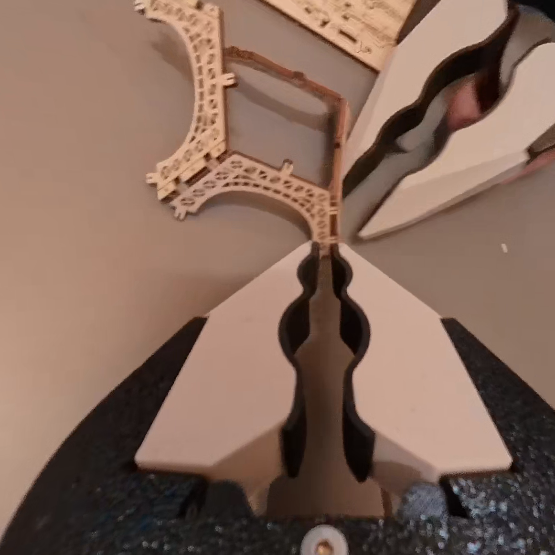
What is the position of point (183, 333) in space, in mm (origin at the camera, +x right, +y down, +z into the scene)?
(-21, 13, 95)

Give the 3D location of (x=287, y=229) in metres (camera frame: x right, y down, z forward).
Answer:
(0.005, -0.019, 0.158)

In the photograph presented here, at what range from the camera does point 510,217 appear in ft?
0.704

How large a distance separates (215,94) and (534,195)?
0.207m

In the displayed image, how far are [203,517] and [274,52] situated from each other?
0.178m

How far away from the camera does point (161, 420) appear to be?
0.243ft

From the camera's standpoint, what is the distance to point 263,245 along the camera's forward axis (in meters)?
0.153

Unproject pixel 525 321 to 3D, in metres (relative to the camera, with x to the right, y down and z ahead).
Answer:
(0.142, 0.025, 0.201)

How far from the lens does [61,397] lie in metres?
0.119

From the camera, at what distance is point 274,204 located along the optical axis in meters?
0.158

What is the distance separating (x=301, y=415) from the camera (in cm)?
7.4

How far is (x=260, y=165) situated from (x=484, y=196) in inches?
5.75

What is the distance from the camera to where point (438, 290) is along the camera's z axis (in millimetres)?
182

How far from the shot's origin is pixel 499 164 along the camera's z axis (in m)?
0.127

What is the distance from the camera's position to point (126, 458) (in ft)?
0.224
